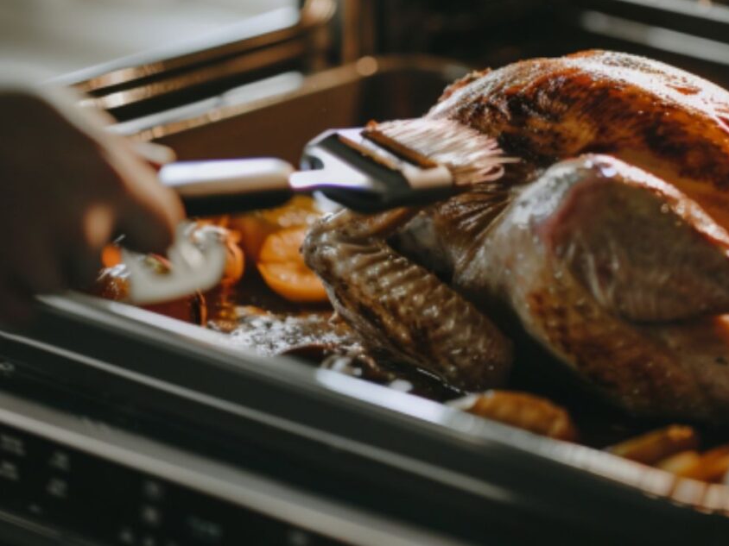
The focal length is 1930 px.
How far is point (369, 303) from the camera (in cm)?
122.7
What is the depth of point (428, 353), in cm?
121.7
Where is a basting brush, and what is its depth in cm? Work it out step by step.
Position in the image: (347, 168)
Edge pixels: (161, 181), (512, 157)
Apparent size = sqrt((512 - 161)^2 + (181 - 157)^2) = 352 px
Physical size ≈ 20.5 cm
Depth = focal length * physical size / apparent size = 1930 * 20.5 / 352 = 112.4 cm
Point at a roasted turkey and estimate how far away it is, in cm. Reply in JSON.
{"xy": [608, 246], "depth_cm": 113.0}
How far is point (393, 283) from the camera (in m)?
1.219
